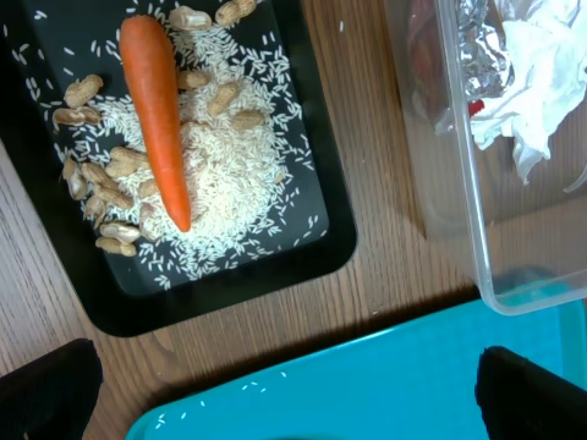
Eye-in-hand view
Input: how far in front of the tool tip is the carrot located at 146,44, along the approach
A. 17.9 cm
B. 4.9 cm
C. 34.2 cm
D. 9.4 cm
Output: A.
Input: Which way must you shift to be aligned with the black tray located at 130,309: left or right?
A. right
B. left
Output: B.
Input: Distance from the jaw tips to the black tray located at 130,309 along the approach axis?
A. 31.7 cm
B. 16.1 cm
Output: B.
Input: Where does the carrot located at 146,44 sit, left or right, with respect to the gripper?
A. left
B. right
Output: A.
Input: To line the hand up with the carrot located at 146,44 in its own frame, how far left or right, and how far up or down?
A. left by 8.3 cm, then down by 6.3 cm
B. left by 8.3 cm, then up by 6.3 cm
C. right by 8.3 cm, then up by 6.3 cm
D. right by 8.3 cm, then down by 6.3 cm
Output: B.
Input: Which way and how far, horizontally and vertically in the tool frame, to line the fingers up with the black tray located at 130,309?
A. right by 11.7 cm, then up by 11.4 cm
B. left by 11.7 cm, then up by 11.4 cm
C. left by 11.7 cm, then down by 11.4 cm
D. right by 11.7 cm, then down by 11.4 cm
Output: C.
